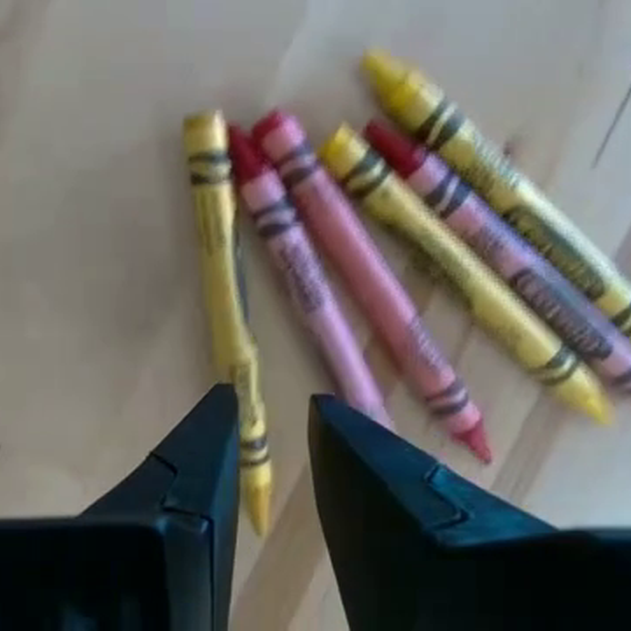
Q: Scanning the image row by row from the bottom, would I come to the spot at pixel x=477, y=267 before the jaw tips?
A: No.
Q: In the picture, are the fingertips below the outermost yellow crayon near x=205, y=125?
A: Yes.
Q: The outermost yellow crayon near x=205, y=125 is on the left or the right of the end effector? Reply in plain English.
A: Left!
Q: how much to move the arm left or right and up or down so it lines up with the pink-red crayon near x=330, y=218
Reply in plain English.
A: 0.4 inches right and 1.3 inches up, then it's aligned.
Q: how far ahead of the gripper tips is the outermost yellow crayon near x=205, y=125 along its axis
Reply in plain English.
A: Roughly 1.0 inches ahead of the tips.
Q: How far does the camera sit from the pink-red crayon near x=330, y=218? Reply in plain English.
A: Depth: 4.6 inches.
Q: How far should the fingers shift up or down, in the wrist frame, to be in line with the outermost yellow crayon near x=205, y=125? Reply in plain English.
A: Move 2.0 inches up.
